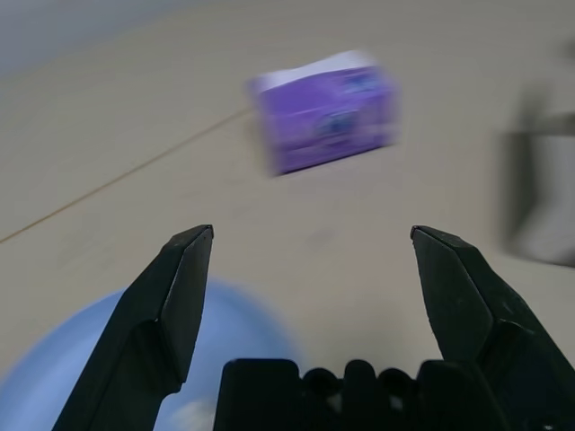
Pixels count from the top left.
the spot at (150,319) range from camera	7.6 centimeters
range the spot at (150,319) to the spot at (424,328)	18.6 centimeters
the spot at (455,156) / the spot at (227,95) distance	31.4 centimeters
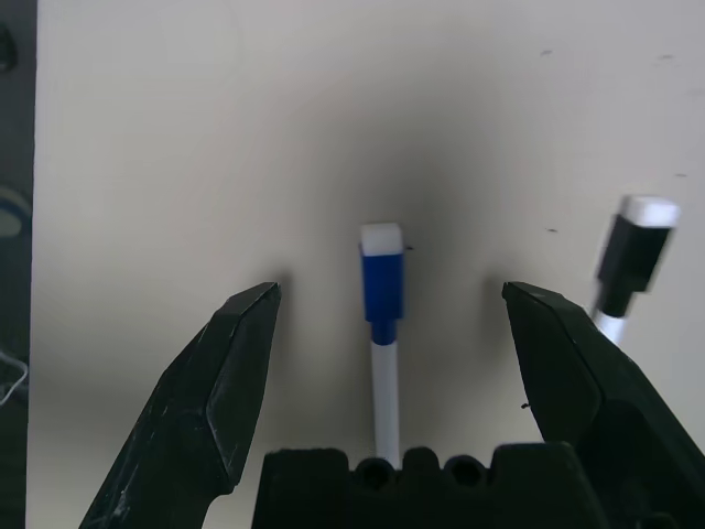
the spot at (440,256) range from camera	14.1 centimeters
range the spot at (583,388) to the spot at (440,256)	6.6 centimeters
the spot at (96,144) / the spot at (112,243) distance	3.0 centimeters
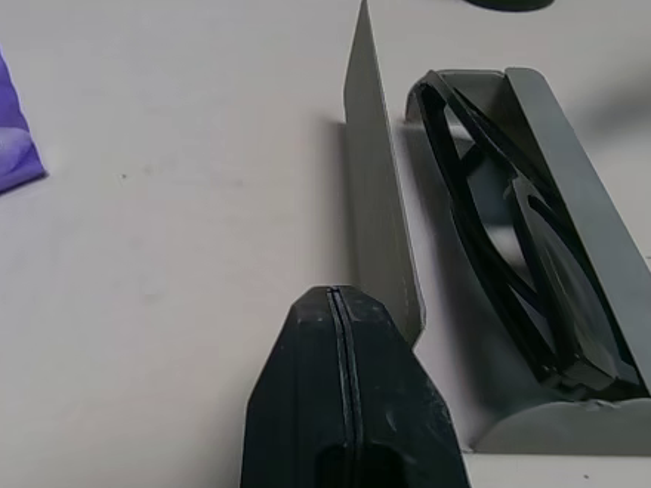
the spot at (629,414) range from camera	13.6 centimeters
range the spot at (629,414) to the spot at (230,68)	23.0 centimeters
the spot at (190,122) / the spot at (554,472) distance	19.4 centimeters
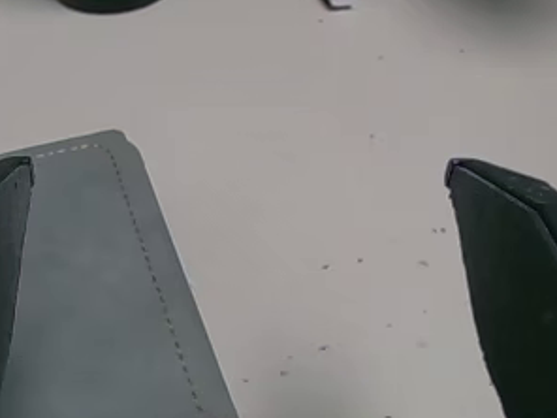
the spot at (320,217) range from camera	24.0 centimeters
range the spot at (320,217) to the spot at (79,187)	7.7 centimeters
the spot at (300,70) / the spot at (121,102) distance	7.2 centimeters
